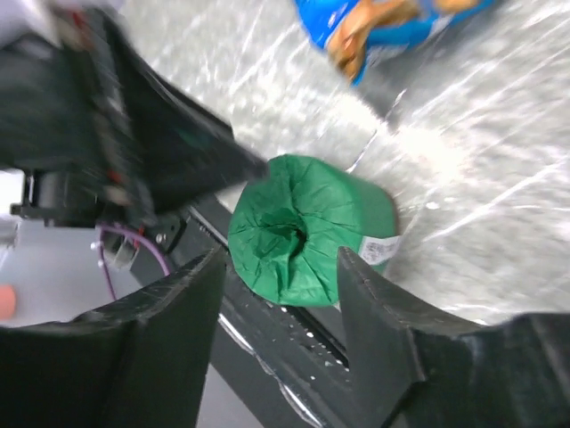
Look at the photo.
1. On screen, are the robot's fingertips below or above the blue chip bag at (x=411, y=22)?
below
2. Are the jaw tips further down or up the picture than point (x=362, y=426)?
up
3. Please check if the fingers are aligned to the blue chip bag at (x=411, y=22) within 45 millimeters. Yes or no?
no
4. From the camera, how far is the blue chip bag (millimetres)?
284 millimeters
